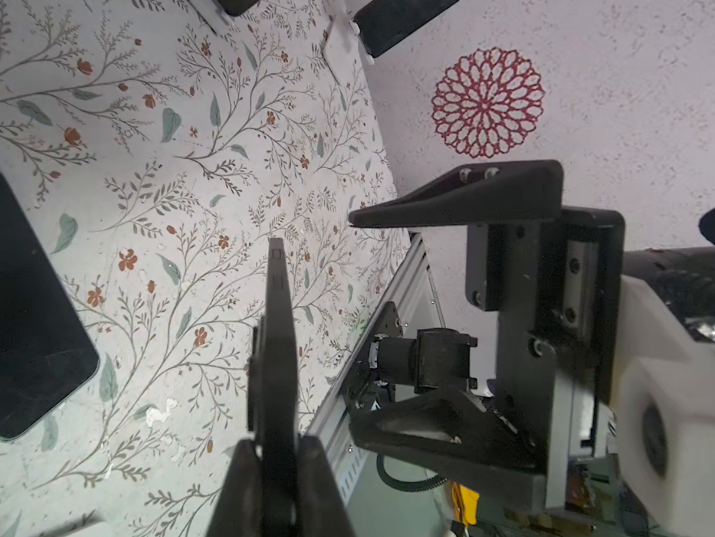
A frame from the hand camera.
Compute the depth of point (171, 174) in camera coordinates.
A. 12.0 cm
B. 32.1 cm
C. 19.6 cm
B
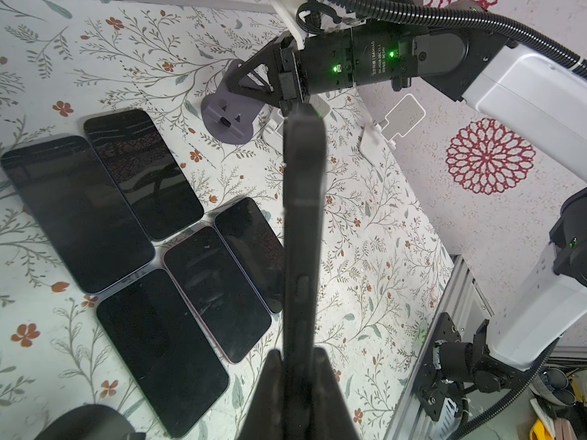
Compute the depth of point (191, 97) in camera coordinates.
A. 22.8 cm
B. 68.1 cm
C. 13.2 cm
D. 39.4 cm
D
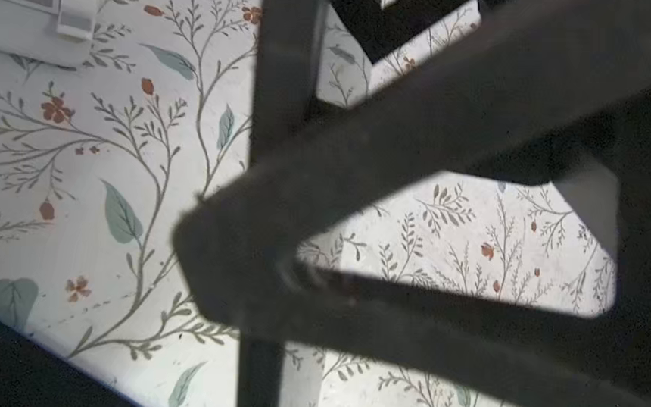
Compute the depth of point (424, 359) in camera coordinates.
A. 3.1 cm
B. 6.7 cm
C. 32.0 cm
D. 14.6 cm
B
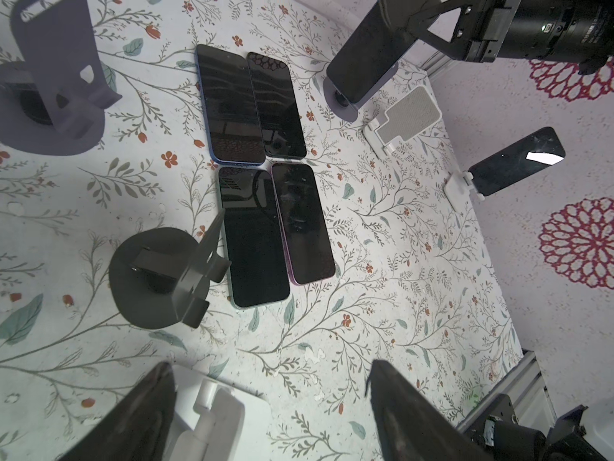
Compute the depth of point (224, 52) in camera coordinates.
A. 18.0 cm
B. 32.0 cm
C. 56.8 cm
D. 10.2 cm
B
